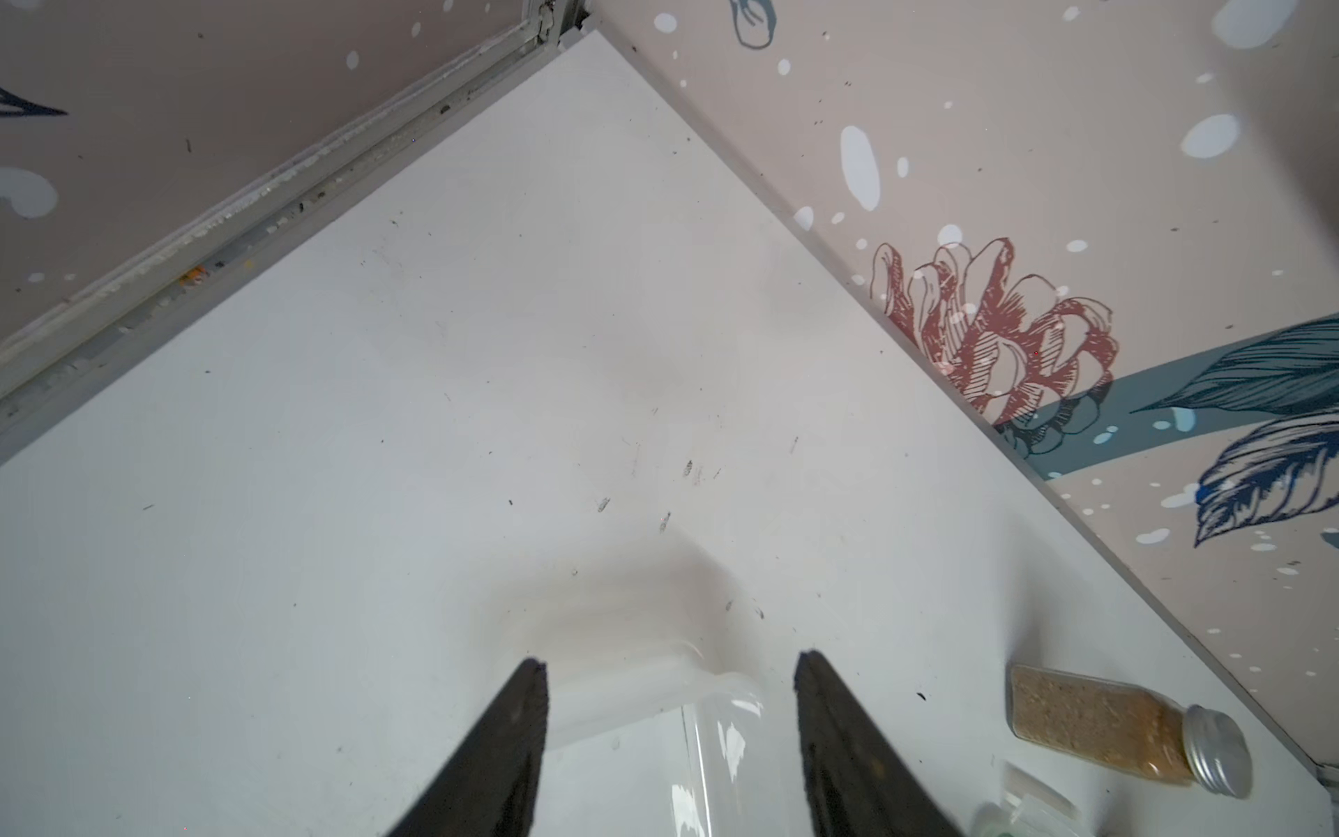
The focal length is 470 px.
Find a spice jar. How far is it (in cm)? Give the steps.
Position in the image: (1109, 722)
Endpoints: (1117, 768), (1142, 689)
Size in pixels = √((1142 - 1117)² + (768 - 689)²) = 83 px
True size ≈ 5.1 cm
Depth = focal length · true size / size in pixels = 470 · 5.1 / 83 = 28.9 cm
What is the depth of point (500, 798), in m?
0.07
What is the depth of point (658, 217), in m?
0.34
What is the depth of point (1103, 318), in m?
0.38
